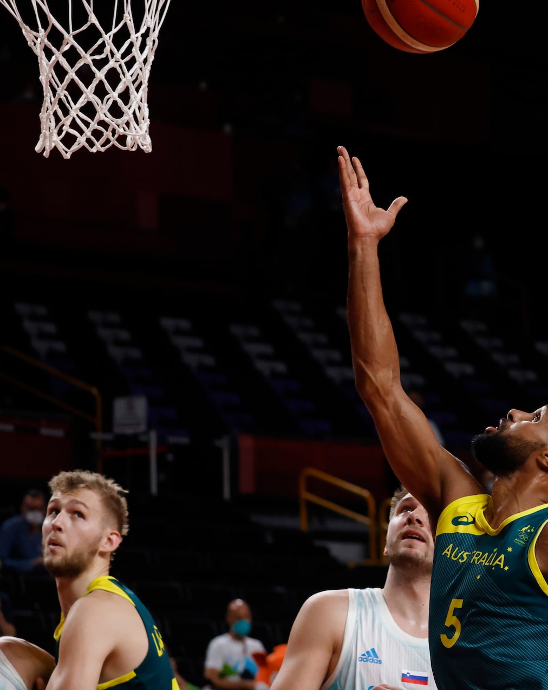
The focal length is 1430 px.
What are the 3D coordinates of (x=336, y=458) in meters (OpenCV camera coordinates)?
(0.77, 1.41, 17.63)

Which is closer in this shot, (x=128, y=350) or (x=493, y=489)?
(x=493, y=489)

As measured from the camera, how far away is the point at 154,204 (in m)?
21.4

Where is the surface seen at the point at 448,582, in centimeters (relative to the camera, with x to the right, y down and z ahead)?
(45, 62, 368)

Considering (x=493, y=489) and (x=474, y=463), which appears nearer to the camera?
(x=493, y=489)

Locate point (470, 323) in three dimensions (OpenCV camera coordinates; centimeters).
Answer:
(313, -35, 2266)

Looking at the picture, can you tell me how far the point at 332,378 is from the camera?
19.7m

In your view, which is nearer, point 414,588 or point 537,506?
point 537,506

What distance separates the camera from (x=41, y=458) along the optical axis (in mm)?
15282

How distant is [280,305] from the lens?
21218mm

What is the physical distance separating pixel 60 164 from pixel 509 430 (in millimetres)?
17395

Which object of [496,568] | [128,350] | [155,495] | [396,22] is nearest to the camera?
[496,568]

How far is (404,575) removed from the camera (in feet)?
15.5

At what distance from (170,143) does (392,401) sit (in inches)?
705

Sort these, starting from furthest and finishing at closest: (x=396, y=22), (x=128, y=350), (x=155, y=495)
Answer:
(x=128, y=350) → (x=155, y=495) → (x=396, y=22)

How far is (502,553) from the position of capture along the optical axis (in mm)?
3579

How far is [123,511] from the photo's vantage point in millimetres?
4562

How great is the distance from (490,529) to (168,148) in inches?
713

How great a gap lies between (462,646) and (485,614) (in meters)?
0.10

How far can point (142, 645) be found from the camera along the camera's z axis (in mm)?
4213

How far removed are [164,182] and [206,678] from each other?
11585 mm

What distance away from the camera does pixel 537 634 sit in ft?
11.5

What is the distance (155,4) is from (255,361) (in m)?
14.0
